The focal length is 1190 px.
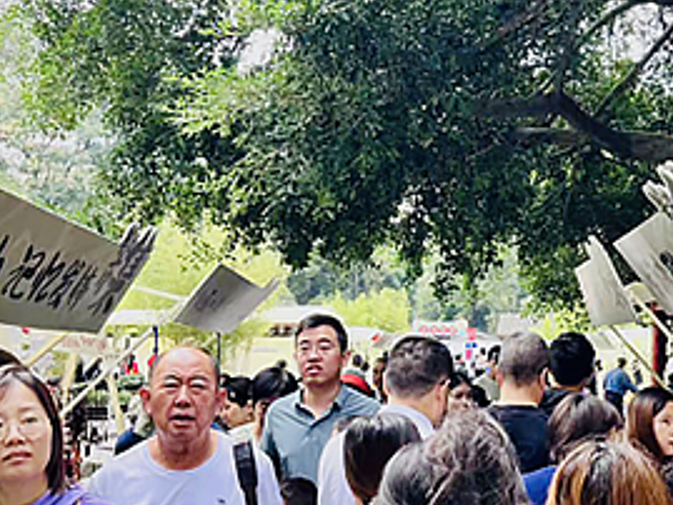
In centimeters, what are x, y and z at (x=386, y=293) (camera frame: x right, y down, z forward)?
(222, 181, 5205)

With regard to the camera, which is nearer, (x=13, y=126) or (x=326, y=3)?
(x=326, y=3)

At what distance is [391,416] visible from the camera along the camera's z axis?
3.28 m

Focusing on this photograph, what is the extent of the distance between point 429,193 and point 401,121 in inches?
71.6

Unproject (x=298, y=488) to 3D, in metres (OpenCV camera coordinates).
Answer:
(-0.17, 1.08, 5.42)

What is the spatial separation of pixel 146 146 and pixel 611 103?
18.8ft

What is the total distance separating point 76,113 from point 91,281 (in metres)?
11.2

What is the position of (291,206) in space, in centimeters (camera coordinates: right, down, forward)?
(-44, -46, 1220)

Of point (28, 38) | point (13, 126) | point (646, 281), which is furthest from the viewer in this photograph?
point (13, 126)

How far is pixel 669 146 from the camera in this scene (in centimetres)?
1228

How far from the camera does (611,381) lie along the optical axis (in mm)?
13953

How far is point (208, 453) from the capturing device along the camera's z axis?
13.5ft

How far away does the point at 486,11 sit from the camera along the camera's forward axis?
36.6 ft

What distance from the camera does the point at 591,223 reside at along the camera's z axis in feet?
44.8

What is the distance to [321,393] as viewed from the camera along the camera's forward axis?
5642 mm

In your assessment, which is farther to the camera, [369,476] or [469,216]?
[469,216]

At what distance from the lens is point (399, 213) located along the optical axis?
43.1ft

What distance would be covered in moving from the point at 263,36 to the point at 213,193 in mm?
1848

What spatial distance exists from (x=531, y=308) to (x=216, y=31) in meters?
6.83

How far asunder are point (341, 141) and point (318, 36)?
1031 mm

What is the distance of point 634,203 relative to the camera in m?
13.4

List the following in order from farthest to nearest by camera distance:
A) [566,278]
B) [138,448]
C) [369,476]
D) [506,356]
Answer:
[566,278]
[506,356]
[138,448]
[369,476]

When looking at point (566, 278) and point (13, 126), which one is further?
point (13, 126)
